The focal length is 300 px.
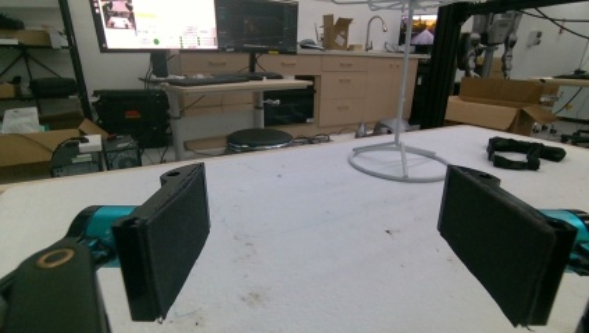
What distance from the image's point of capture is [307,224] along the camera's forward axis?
0.875ft

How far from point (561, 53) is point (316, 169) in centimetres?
418.1

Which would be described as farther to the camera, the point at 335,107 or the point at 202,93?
the point at 335,107

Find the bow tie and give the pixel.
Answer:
(523,151)

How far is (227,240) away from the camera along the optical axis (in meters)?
0.24

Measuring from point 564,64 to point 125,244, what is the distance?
4.45m

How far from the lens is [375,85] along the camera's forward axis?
272.3 centimetres

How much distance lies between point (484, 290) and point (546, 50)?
4.29 metres

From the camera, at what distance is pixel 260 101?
81.89 inches

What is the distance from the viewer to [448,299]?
0.19 meters

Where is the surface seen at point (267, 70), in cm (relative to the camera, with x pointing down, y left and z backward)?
(-71.0, 20.1, -221.3)

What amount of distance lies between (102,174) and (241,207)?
19.9 centimetres

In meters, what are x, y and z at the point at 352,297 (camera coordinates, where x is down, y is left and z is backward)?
(0.081, -0.035, -0.186)

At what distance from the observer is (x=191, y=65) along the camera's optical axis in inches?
92.02

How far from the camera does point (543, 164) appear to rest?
0.44m

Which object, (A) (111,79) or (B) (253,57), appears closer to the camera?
(B) (253,57)

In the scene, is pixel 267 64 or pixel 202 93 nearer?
pixel 202 93

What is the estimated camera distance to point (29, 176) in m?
1.69
